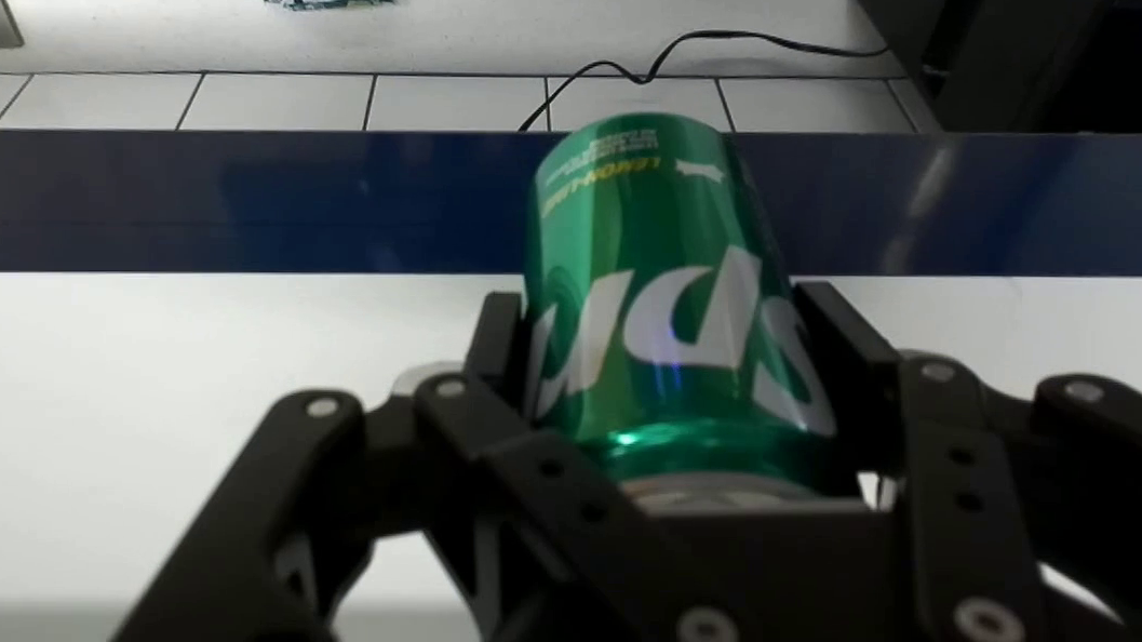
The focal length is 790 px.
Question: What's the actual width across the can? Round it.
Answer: 2 inches.

